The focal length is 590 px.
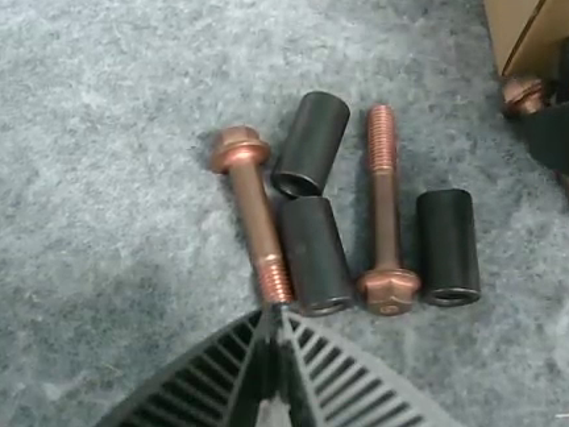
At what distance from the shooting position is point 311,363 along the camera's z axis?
0.350ft

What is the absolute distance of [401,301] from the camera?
0.172 m

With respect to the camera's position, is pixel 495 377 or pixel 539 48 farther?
pixel 539 48

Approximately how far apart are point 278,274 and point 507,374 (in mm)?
75

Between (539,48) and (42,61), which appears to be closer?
(539,48)

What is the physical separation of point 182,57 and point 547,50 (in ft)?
0.426

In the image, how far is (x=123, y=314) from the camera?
0.601 ft

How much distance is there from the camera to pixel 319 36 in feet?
0.748

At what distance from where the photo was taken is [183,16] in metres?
0.232

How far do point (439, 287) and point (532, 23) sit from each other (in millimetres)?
93

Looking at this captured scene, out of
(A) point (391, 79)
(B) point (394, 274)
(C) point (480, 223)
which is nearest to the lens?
(B) point (394, 274)

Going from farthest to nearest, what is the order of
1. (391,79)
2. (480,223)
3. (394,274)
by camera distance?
(391,79), (480,223), (394,274)

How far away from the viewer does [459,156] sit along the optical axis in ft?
0.676

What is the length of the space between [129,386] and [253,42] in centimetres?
13.0

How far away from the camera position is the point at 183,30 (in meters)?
0.229

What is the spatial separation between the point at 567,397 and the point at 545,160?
7.0cm

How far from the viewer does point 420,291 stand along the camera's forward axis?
7.10 inches

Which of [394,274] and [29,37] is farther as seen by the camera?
[29,37]

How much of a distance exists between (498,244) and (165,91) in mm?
128

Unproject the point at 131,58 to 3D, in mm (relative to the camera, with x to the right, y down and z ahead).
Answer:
(-56, -57, 224)

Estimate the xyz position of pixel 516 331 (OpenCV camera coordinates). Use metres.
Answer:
(0.072, 0.036, 0.180)

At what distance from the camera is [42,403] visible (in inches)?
6.77

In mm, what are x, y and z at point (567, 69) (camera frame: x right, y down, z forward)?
(92, -47, 190)
